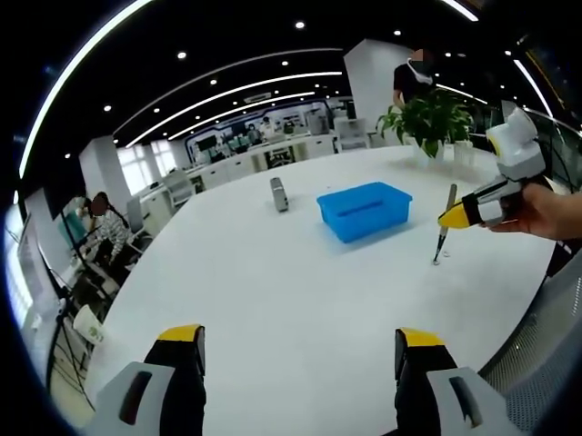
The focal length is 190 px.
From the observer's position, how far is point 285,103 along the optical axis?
4.490m

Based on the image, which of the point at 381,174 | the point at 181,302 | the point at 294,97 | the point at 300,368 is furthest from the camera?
the point at 294,97

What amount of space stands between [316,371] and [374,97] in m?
3.614

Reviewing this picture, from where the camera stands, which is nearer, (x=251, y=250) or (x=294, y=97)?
(x=251, y=250)

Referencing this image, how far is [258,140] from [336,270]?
17.667 feet

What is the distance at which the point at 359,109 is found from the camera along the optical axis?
2998 millimetres

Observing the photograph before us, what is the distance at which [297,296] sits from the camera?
0.855ft

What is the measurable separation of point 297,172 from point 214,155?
4.958 meters

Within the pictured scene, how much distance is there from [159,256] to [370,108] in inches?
142.75

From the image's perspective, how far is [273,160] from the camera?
4.526m

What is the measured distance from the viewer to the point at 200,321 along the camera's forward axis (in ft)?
0.807

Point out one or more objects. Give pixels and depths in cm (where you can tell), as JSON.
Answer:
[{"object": "tweezers", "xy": [442, 240], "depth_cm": 22.1}, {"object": "potted plant", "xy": [427, 119], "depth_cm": 44.8}, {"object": "container", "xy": [364, 209]}]

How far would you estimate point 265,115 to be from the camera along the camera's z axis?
4.608 m

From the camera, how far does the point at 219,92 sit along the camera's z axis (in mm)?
3443

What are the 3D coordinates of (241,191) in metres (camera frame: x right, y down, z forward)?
(-0.265, -0.199, 0.796)

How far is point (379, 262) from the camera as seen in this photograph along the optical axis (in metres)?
0.280

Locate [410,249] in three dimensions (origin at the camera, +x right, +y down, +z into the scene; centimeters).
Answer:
(18.2, 2.1, 28.6)

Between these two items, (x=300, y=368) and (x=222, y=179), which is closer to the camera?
(x=300, y=368)
